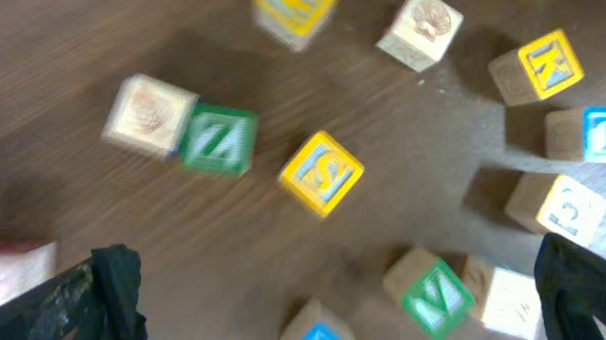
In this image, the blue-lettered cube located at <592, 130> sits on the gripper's right.
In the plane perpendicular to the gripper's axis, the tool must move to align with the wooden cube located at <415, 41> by 4.9 cm right and 2.4 cm up.
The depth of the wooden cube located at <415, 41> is 20.7 cm.
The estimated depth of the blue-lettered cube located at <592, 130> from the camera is 21.6 cm.
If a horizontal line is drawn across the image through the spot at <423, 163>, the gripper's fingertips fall below it.
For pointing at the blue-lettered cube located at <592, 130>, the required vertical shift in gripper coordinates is down.
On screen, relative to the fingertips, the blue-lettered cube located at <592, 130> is higher.
